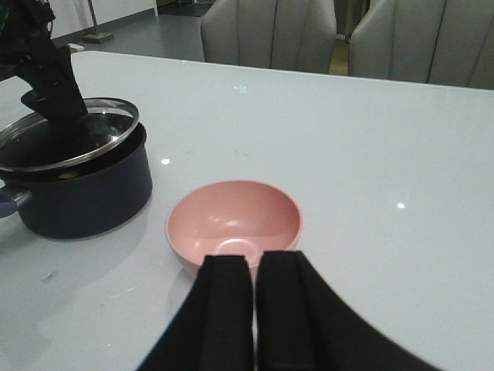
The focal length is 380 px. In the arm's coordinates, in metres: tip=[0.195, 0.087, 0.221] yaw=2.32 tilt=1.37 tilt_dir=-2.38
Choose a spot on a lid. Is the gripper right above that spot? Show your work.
Lid: at (35, 143)
Spot straight below the gripper: (254, 281)
Offset right in the picture ≈ -0.250 m
Offset up in the picture ≈ 0.309 m
Picture right, in the arm's axes = (cos(yaw), sin(yaw)) = (cos(2.32), sin(2.32)) = (-0.681, 0.732)
Picture up, in the arm's axes = (-sin(yaw), cos(yaw)) = (-0.732, -0.681)
Move = offset right × picture right + offset up × picture up = -0.250 × (-0.681, 0.732) + 0.309 × (-0.732, -0.681) = (-0.056, -0.393) m
Goal = tip + move = (0.195, 0.087) + (-0.056, -0.393) = (0.139, -0.306) m
Length of the move = √((-0.056)² + (-0.393)²) = 0.397 m
Lined up (within 0.02 m)? 0.397 ≥ 0.02, so no
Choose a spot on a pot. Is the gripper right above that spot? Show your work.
Pot: at (81, 195)
Spot straight below the gripper: (254, 281)
Offset right in the picture ≈ -0.186 m
Offset up in the picture ≈ 0.249 m
Picture right, in the arm's axes = (cos(yaw), sin(yaw)) = (cos(2.32), sin(2.32)) = (-0.681, 0.732)
Picture up, in the arm's axes = (-sin(yaw), cos(yaw)) = (-0.732, -0.681)
Move = offset right × picture right + offset up × picture up = -0.186 × (-0.681, 0.732) + 0.249 × (-0.732, -0.681) = (-0.056, -0.306) m
Goal = tip + move = (0.195, 0.087) + (-0.056, -0.306) = (0.139, -0.219) m
Length of the move = √((-0.056)² + (-0.306)²) = 0.311 m
Lined up (within 0.02 m)? 0.311 ≥ 0.02, so no
